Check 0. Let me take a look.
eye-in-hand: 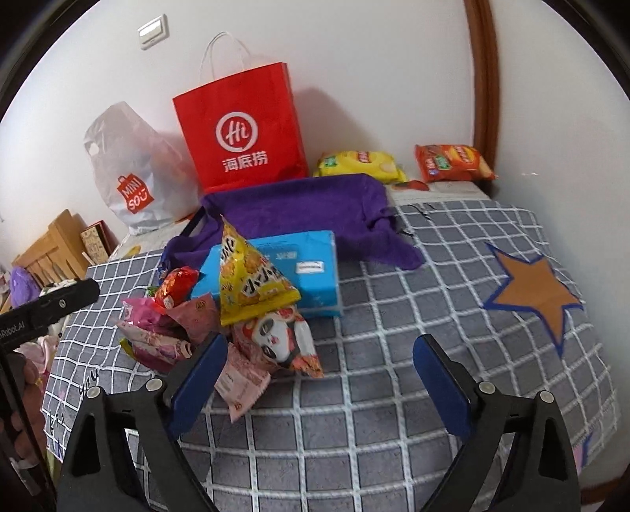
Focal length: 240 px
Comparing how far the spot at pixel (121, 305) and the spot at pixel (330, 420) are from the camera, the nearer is the spot at pixel (330, 420).
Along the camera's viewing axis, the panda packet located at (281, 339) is seven inches out.
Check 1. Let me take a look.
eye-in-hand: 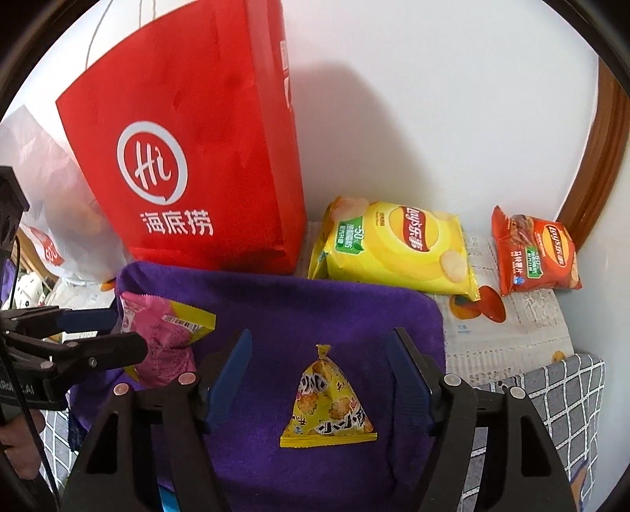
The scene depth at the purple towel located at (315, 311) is nine inches.
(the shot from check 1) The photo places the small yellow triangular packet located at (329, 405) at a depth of five inches.
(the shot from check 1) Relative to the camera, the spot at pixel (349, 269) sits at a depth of nine inches.
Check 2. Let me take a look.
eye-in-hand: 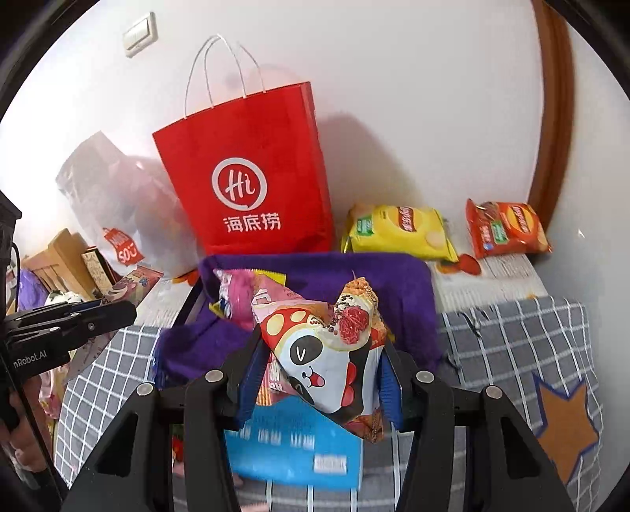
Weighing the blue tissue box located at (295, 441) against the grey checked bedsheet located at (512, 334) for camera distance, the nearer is the blue tissue box.
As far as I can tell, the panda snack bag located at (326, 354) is three inches from the camera.
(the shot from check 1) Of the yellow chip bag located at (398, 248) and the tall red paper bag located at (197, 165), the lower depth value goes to the tall red paper bag.
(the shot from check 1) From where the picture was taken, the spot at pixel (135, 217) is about eight inches away.
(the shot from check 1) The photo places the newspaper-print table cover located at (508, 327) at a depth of eight inches.
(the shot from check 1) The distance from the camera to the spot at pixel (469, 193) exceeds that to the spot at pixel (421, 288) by two inches.
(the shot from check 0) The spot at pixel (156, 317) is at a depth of eight inches.
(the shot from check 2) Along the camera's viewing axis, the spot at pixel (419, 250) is fourteen inches out.
